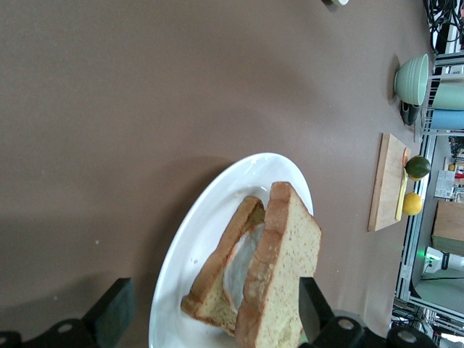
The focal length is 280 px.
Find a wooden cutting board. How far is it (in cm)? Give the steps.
Pixel: (388, 177)
Opposite edges: (382, 227), (397, 139)
Span in the image = √((397 − 382)² + (227 − 139)²) = 89 px
Real span ≈ 23.3 cm
Depth = focal length × real span ÷ span in the image = 280 × 23.3 ÷ 89 = 73.3 cm
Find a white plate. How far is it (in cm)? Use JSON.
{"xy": [251, 175], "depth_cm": 24.0}
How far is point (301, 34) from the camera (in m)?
0.32
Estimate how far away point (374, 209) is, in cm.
66.5
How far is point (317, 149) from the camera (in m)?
0.39
